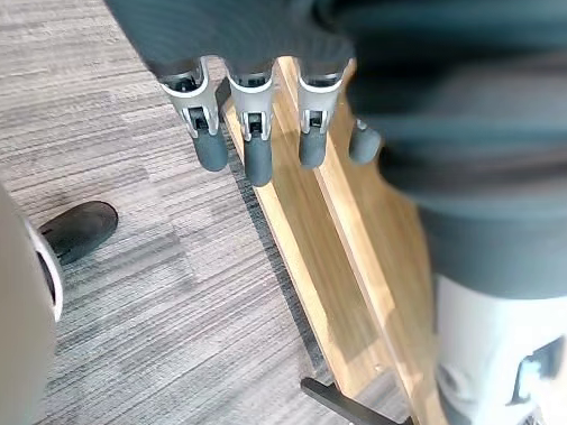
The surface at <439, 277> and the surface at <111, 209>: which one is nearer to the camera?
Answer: surface at <439, 277>
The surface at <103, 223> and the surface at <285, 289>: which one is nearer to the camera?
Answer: surface at <103, 223>
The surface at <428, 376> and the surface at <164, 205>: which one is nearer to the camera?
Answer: surface at <428, 376>
